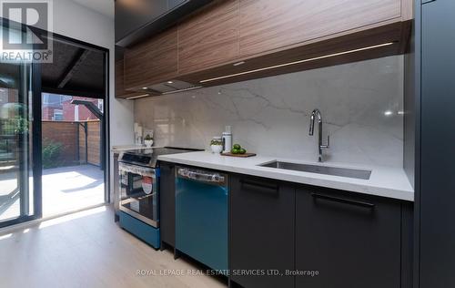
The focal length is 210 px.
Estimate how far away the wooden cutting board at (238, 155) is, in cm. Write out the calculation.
Edges: (221, 154), (256, 155)
Actual size ≈ 31.1 cm
Apparent size = sqrt((256 - 221)^2 + (155 - 154)^2) = 35 px
Distance = focal length * actual size / apparent size = 210 * 31.1 / 35 = 186.6 cm
